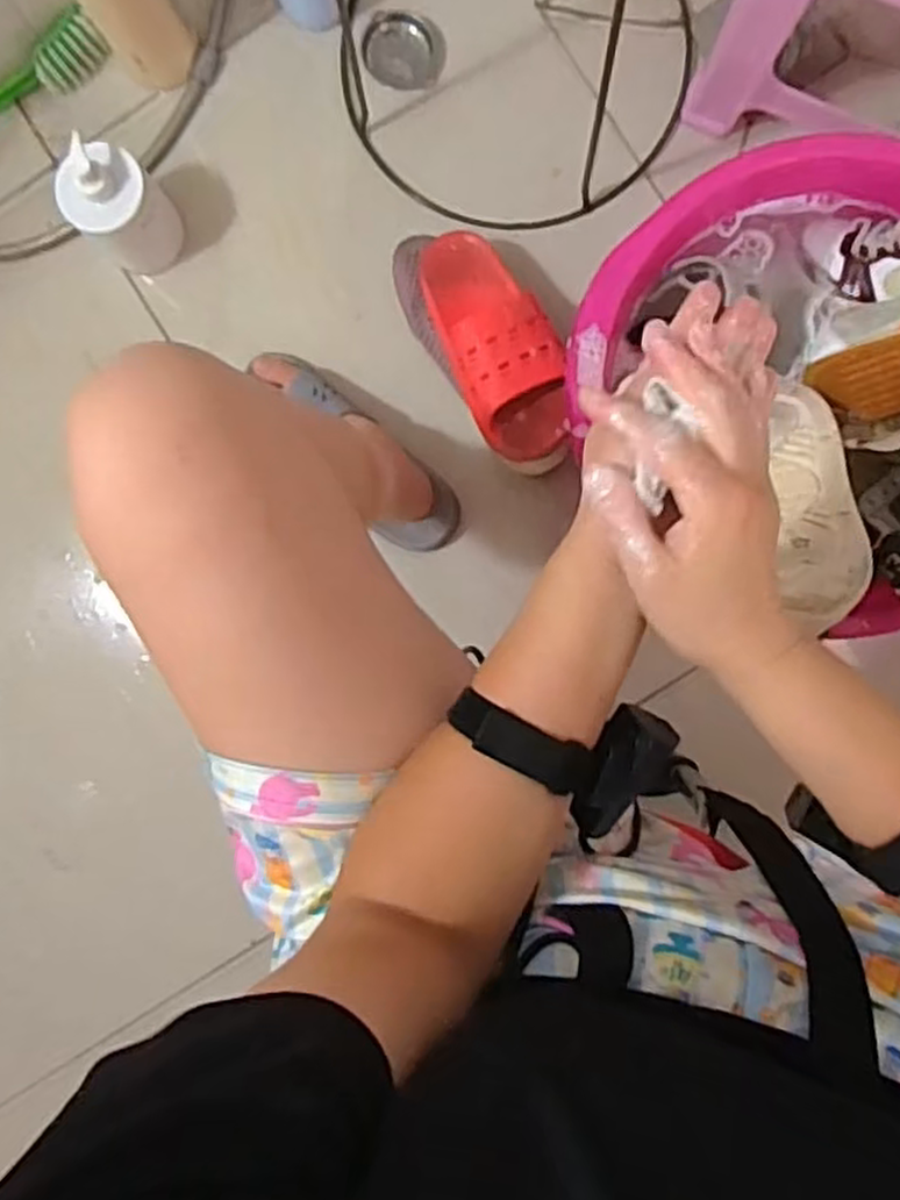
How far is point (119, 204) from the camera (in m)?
0.796
